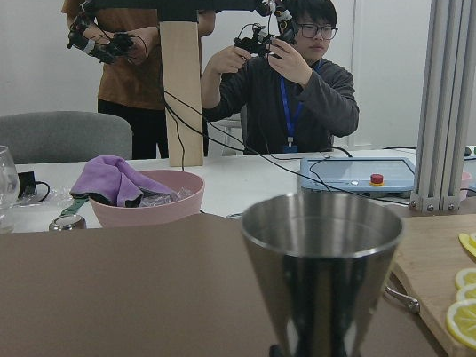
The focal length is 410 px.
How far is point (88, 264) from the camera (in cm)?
47.5
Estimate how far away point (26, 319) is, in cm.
38.0
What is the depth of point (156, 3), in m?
1.055
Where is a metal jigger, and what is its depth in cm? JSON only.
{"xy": [321, 248], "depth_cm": 16.0}
